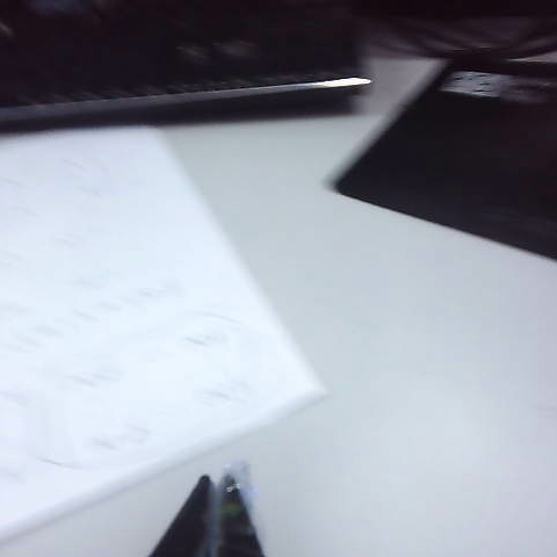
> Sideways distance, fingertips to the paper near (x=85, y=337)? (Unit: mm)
left by 84 mm
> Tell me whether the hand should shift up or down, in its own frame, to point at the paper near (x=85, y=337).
down
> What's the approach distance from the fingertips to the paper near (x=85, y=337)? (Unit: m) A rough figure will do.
0.14 m
